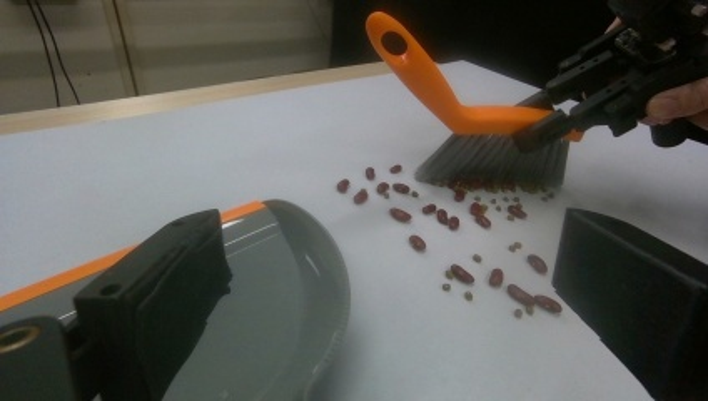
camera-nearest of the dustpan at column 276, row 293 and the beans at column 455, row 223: the dustpan
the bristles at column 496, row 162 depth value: 320 mm
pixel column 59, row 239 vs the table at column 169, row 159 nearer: pixel column 59, row 239
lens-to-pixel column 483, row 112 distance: 280 mm
